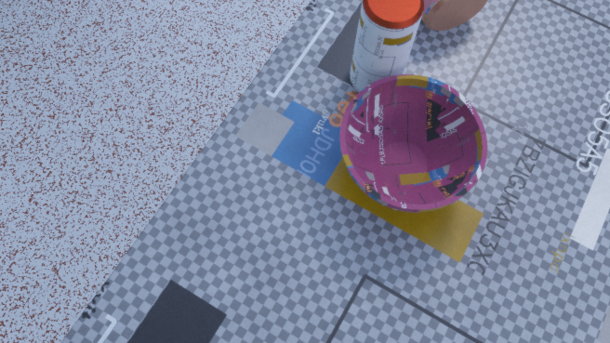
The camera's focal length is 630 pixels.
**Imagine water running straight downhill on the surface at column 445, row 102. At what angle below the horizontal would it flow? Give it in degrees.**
Approximately 71°

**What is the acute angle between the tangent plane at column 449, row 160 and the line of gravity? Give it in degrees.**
Approximately 41°

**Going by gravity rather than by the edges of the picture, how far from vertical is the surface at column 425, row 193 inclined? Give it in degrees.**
Approximately 42°

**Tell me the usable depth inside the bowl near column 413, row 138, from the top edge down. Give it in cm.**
Approximately 6.0cm

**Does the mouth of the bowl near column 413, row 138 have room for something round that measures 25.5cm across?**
No

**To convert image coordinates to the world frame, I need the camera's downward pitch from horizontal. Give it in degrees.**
Approximately 69°

